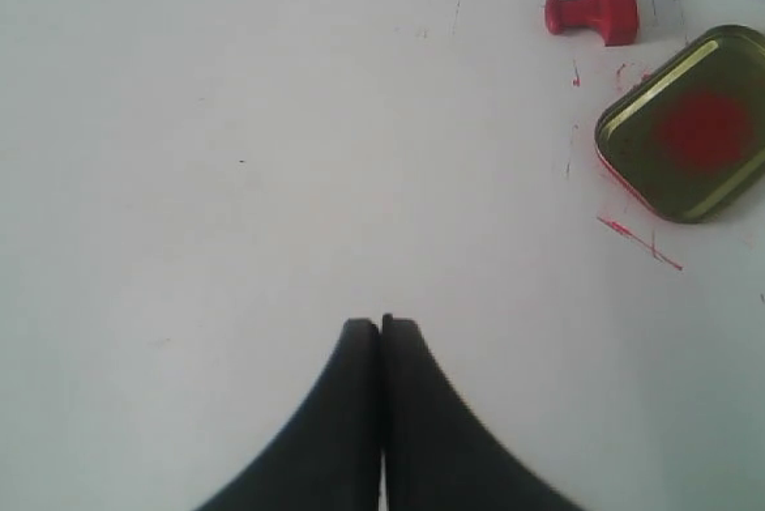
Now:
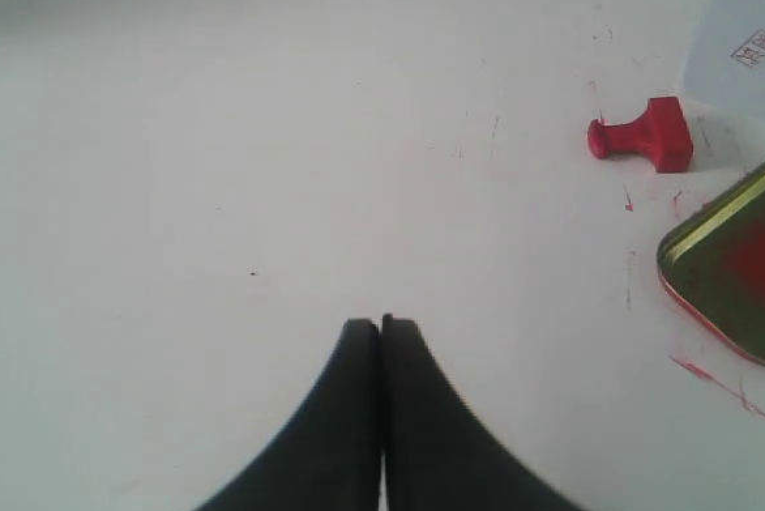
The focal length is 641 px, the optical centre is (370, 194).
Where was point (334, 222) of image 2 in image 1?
[311, 109]
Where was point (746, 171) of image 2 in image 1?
[686, 42]
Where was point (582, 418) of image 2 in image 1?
[522, 272]
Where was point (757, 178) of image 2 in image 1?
[695, 49]
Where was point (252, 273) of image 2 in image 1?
[240, 162]
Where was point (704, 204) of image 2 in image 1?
[644, 76]
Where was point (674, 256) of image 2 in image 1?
[610, 129]
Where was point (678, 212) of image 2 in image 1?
[620, 85]
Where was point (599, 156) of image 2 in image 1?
[553, 31]
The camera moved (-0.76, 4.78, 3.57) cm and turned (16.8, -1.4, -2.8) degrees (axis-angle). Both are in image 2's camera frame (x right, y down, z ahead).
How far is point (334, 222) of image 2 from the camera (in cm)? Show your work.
Same point in image 1: (311, 109)
Lens distortion: small
Corrected for the turn = (311, 109) rotated by (-16.8, 1.4, 2.8) degrees = (326, 296)
Shift in y = 296 - 222 = 74 px
Pixels from centre = 296 - 194 = 102 px
Depth = (focal length * move down - pixels from centre * move ahead) / shift = (641 * 4.78 - 102 * 3.57) / 74 = (3063.98 - 364.14) / 74 = 2699.84 / 74 = 36.5 cm
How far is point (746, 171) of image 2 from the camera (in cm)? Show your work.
Same point in image 1: (686, 42)
Lens distortion: small
Corrected for the turn = (686, 42) rotated by (-16.8, 1.4, 2.8) degrees = (701, 248)
Shift in y = 248 - 171 = 77 px
Pixels from centre = 248 - 194 = 54 px
Depth = (focal length * move down - pixels from centre * move ahead) / shift = (641 * 4.78 - 54 * 3.57) / 77 = (3063.98 - 192.78) / 77 = 2871.2 / 77 = 37.3 cm
